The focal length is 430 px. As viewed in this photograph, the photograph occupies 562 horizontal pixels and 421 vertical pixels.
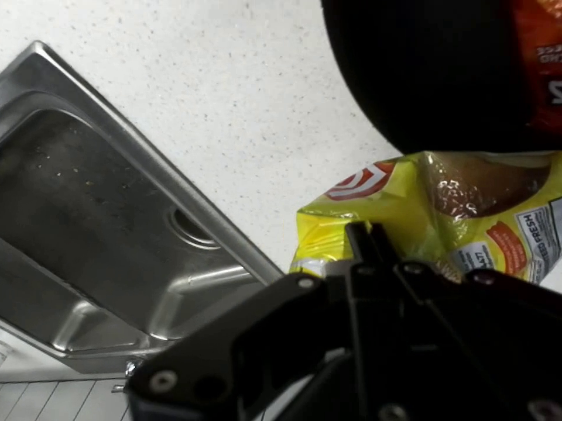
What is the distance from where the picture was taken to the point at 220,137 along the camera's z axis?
373 mm

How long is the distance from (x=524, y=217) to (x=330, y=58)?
17.4 centimetres

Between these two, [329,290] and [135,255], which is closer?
[329,290]

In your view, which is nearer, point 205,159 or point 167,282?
point 205,159

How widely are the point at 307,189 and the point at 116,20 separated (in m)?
0.202

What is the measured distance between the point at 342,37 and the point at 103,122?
26.7cm

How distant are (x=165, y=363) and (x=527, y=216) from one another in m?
0.149

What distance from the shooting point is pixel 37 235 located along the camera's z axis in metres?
0.672

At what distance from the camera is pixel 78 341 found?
101.3 centimetres

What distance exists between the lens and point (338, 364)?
0.308 feet

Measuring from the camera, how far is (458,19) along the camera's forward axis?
0.806ft

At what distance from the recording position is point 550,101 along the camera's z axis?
10.16 inches

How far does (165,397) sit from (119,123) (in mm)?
353

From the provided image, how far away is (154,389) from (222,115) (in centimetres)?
29.4

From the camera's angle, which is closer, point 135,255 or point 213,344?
point 213,344

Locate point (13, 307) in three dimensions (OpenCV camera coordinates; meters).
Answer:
(-0.581, 0.211, 0.943)

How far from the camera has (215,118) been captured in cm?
36.0

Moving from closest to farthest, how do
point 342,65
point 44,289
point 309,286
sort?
point 309,286, point 342,65, point 44,289

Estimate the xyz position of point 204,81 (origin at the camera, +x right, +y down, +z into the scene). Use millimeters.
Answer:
(-60, -101, 336)

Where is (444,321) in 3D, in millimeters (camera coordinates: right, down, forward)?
(37, 25, 97)

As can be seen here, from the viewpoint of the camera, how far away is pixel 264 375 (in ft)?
0.354

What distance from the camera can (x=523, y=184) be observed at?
176 mm

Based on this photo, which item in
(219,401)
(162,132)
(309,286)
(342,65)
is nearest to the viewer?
(219,401)
